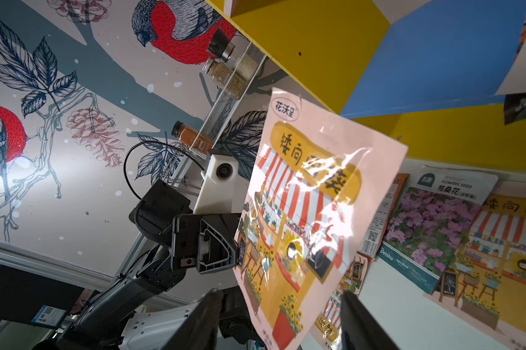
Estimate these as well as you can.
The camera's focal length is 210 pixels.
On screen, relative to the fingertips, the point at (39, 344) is lower.
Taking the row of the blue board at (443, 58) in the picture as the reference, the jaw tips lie below it.
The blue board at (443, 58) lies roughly 0.33 m from the fingertips.
